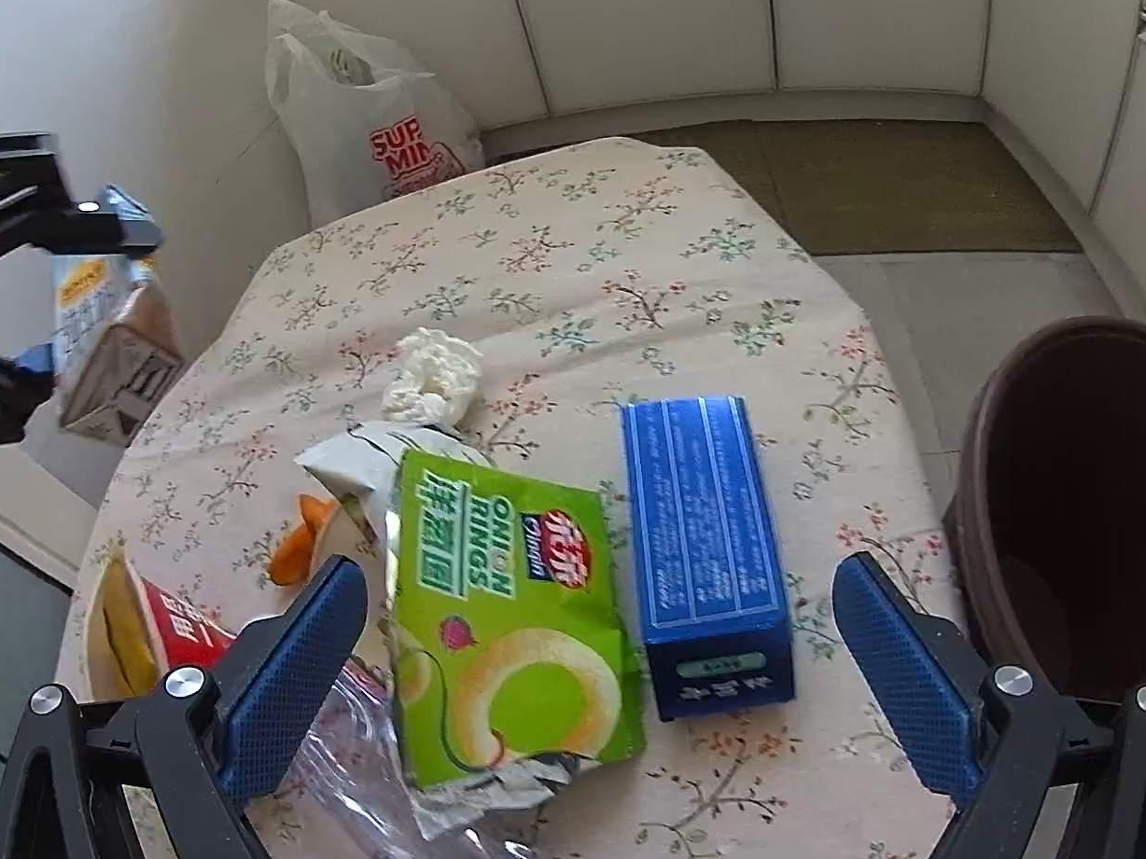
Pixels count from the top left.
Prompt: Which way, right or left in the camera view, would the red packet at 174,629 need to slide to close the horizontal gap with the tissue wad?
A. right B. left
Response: A.

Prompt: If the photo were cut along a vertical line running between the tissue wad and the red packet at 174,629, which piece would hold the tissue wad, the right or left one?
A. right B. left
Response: A.

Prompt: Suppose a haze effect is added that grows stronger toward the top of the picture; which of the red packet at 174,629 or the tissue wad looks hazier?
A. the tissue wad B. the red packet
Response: A.

